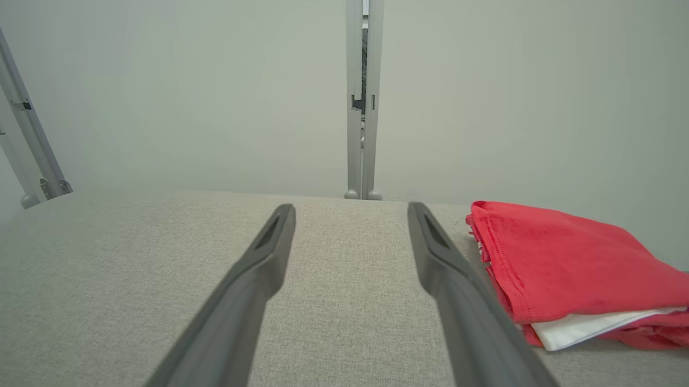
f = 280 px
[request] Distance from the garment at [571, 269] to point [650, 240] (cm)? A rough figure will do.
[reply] Approx. 83 centimetres.
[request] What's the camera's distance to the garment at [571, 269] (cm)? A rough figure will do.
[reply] Approx. 25 centimetres.
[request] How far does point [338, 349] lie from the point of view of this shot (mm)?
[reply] Approx. 240 millimetres.
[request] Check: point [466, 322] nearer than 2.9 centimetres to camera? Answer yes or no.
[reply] No.
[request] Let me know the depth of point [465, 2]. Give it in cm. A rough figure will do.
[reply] Approx. 58 centimetres.
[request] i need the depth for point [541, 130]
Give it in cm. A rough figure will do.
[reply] Approx. 67 centimetres.
